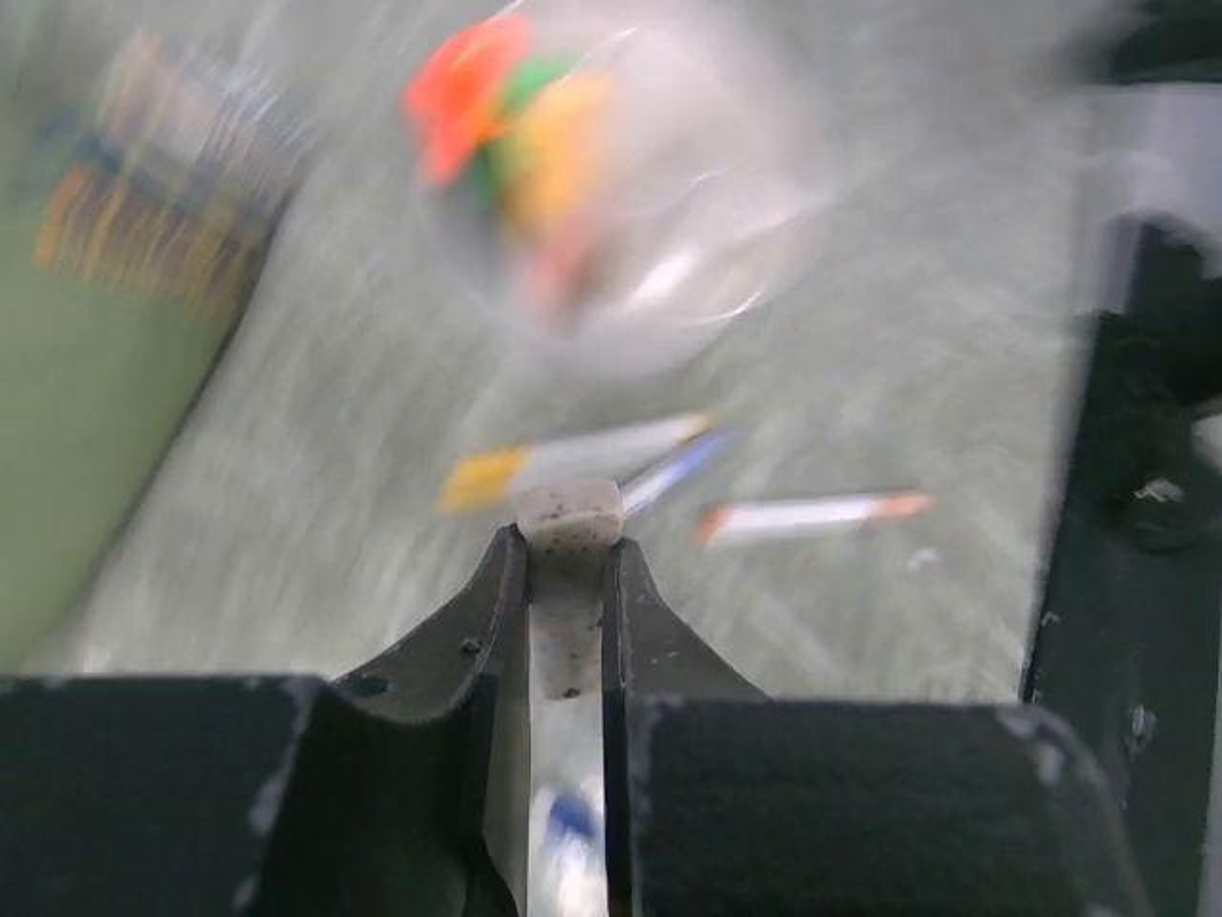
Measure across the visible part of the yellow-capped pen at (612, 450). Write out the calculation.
Actual span ≈ 13.4 cm
Edges: (443, 489), (706, 430)
Span in pixels = √((706 − 443)² + (489 − 430)²) = 270 px
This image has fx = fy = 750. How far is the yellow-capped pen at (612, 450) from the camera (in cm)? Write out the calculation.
Distance from the camera = focal length × actual span ÷ span in pixels = 750 × 13.4 ÷ 270 = 37.2 cm
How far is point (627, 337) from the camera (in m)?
0.373
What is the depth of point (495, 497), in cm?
34.9
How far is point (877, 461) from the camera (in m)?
0.402
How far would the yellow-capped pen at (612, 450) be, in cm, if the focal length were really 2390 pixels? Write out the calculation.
Distance from the camera = focal length × actual span ÷ span in pixels = 2390 × 13.4 ÷ 270 = 118.6 cm
